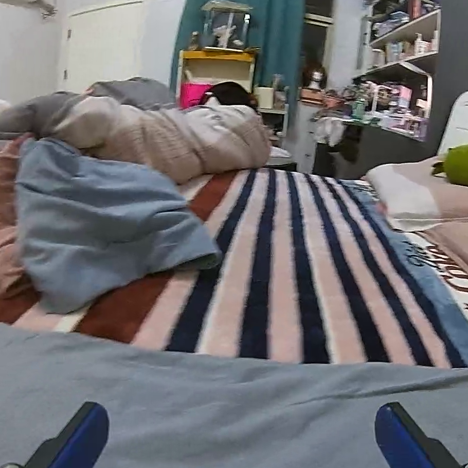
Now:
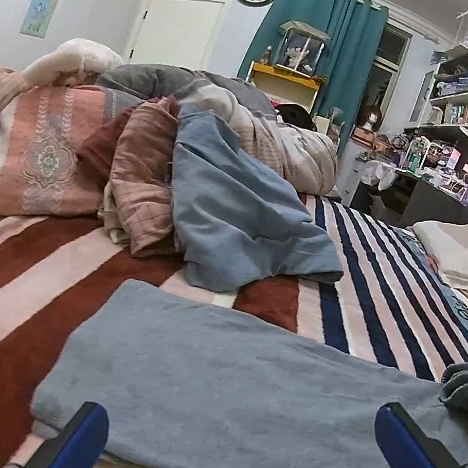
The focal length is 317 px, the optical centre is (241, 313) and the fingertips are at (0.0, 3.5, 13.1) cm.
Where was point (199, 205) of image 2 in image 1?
[34, 237]
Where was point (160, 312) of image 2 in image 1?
[0, 350]
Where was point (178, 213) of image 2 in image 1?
[19, 251]
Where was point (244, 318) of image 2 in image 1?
[70, 338]
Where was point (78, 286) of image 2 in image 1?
out of view
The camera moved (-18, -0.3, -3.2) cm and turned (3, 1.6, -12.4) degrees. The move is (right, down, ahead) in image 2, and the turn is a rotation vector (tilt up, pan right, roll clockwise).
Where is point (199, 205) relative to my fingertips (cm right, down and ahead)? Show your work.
Same point in image 1: (34, 237)
Lens distortion: too large to triangulate
Estimated depth ≈ 33.3 cm
Right of the camera ≈ -4.6 cm
Down from the camera ≈ -11.9 cm
Offset = (right, down, depth) - fingertips = (-4.6, -11.9, 33.3) - (0.0, 3.5, 13.1) = (-4.6, -15.4, 20.2) cm
If I closed now, would that point be between the fingertips? no
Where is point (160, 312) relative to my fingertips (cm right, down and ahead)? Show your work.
Same point in image 1: (0, 350)
Lens distortion: too large to triangulate
Estimated depth ≈ 27.0 cm
Right of the camera ≈ -7.1 cm
Down from the camera ≈ -0.1 cm
Offset = (right, down, depth) - fingertips = (-7.1, -0.1, 27.0) - (0.0, 3.5, 13.1) = (-7.1, -3.6, 13.9) cm
If I closed now, would that point be between the fingertips? no
